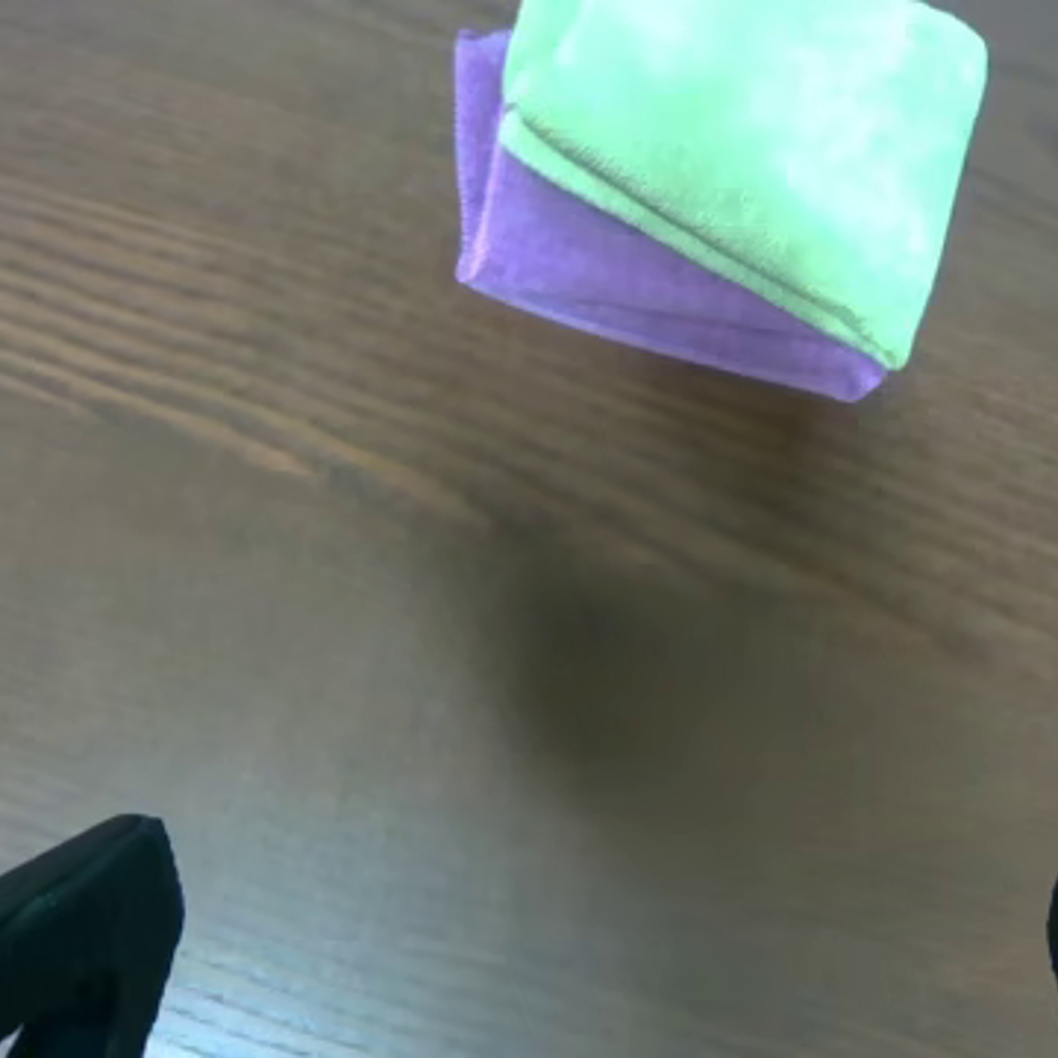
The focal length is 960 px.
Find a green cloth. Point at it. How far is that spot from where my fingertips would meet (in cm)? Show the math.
Where the fingertips would meet: at (597, 869), depth ≈ 9.5 cm
Green cloth: at (753, 121), depth ≈ 30.3 cm
Forward = object depth - fingertip depth = 30.3 - 9.5 = 20.8 cm
Right of the fingertips ≈ 4.8 cm
Down from the fingertips ≈ -16.4 cm
Straight-line distance = sqrt(forward^2 + right^2 + down^2) = sqrt(20.8^2 + 4.8^2 + (-16.4)^2) = 26.9 cm
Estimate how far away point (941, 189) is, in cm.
31.6
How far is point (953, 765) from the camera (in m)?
0.33
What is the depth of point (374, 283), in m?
0.34
